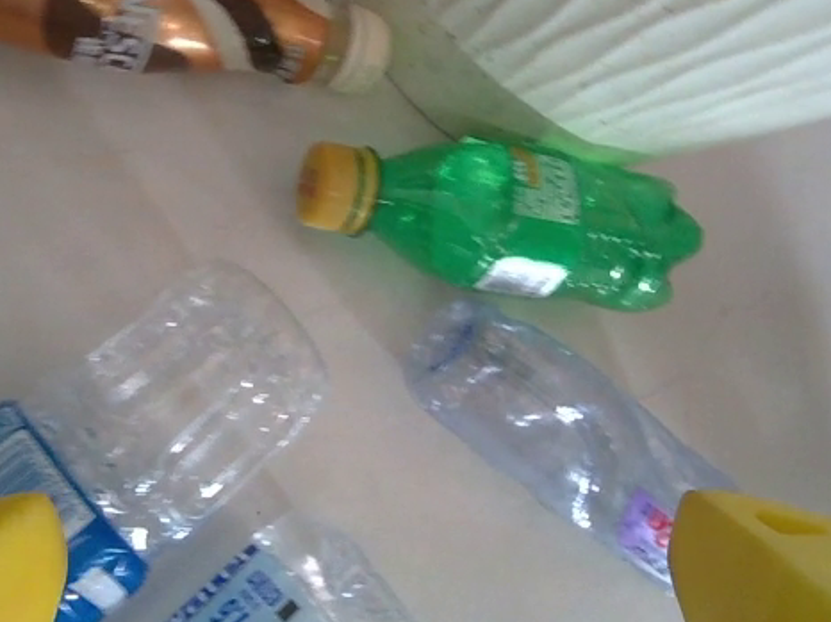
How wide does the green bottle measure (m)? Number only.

0.053

